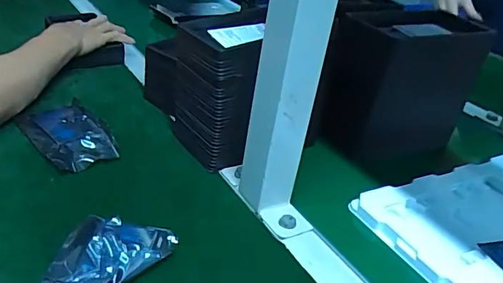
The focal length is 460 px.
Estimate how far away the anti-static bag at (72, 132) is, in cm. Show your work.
Endpoints: (14, 120), (119, 157)
Actual size ≈ 13.2 cm
Size in the image = sqrt((119 - 14)^2 + (157 - 120)^2) = 111 px
Depth = focal length * actual size / size in the image = 460 * 13.2 / 111 = 54.7 cm
